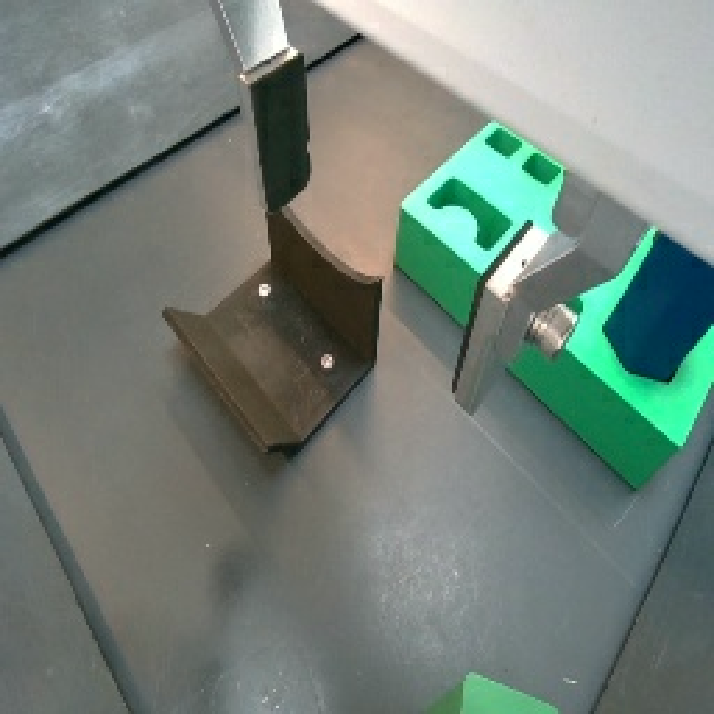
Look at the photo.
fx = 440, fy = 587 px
What distance separates the spot at (x=344, y=126) from the camera? Say it as you would aloud.
Answer: Forty-eight centimetres.
Compute the norm of the vector from the spot at (x=46, y=316) to the spot at (x=241, y=391). Say it as you would aloud.
Answer: Nineteen centimetres.
How much further from the camera does the spot at (x=82, y=101) appear to be than the spot at (x=695, y=656)? Say it as you would aloud.
Answer: Eighteen centimetres.
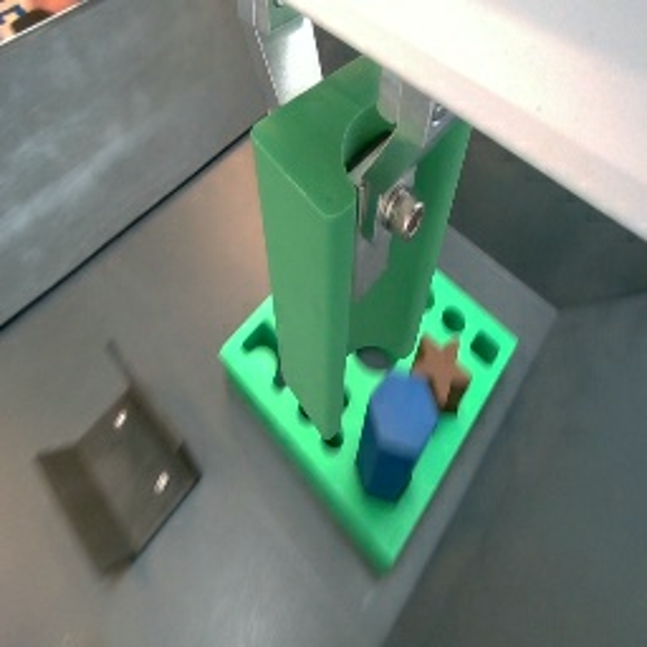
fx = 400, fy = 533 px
What distance separates the spot at (x=628, y=585) from the camera? Say it as you would aloud.
Answer: Twenty-six centimetres.
Compute the norm of the vector from the spot at (x=446, y=590) to the spot at (x=74, y=554). Say it as you would aloud.
Answer: Thirty-five centimetres.
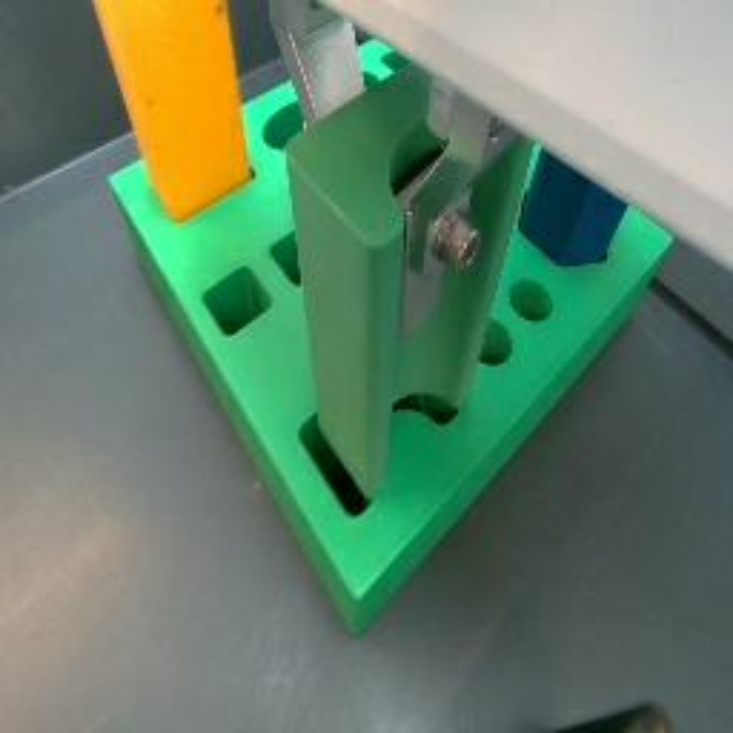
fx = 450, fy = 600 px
What distance separates the spot at (x=605, y=605) from the camera? Say it as you would aloud.
Answer: Twenty-one centimetres.
Compute the norm of the vector from the spot at (x=193, y=614) to the spot at (x=30, y=496). Say it as you would aloud.
Answer: Ten centimetres.
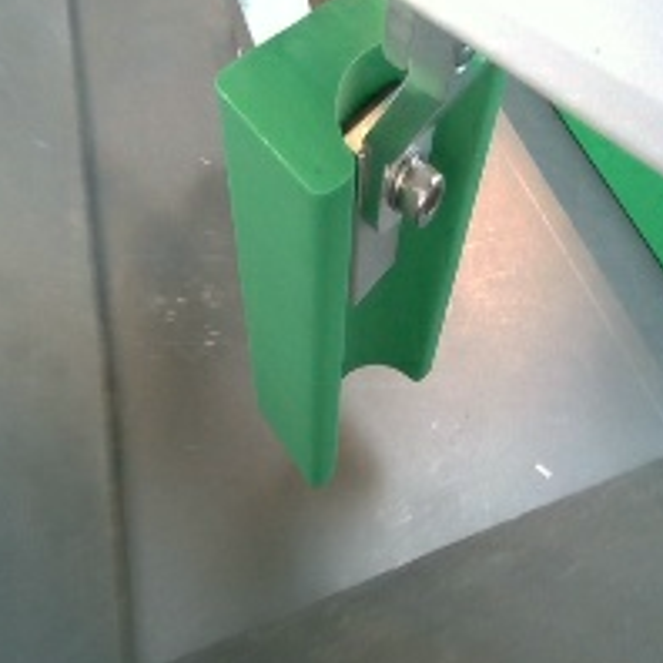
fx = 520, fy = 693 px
What distance separates the spot at (x=657, y=366) from the camera? Say it as you would aloud.
Answer: Twenty-seven centimetres.
Compute the norm of the vector from the spot at (x=286, y=309) to the spot at (x=306, y=443). Say it as you would aloud.
Answer: Four centimetres.
